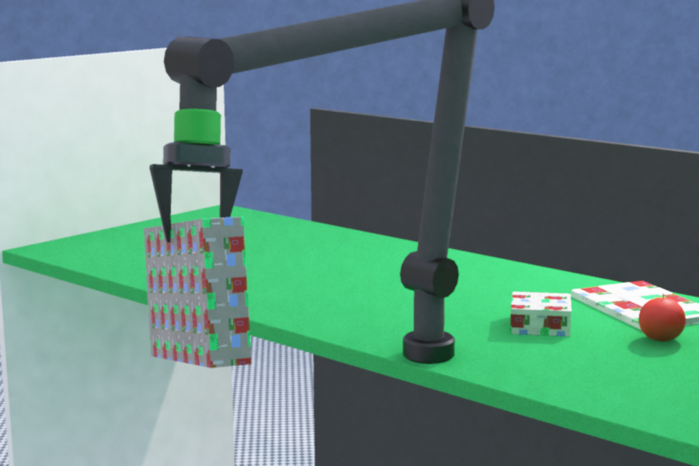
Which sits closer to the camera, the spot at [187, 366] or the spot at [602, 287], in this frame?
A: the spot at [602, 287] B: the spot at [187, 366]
A
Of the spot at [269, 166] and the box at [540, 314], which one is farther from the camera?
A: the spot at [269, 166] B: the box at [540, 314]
A
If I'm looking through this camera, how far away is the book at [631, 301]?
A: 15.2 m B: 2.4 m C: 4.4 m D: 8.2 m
B
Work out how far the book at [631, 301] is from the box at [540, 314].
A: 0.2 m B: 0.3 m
B
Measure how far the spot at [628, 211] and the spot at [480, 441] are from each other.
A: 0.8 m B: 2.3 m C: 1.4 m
A
